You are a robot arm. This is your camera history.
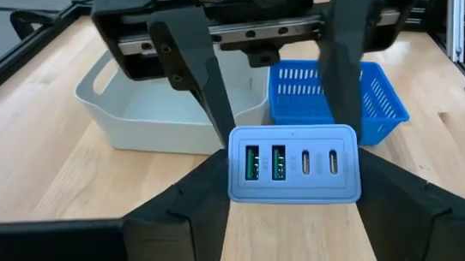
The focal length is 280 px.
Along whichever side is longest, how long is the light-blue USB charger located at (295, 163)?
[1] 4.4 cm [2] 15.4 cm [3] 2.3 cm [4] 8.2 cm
[1] 4.4 cm

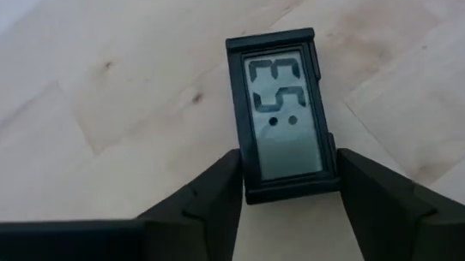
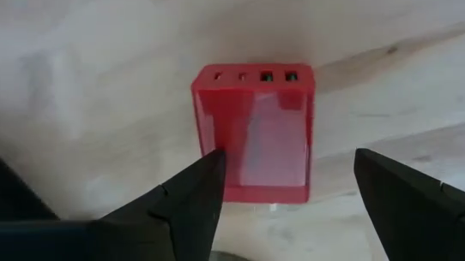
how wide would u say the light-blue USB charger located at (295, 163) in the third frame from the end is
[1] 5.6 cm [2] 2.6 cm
[2] 2.6 cm

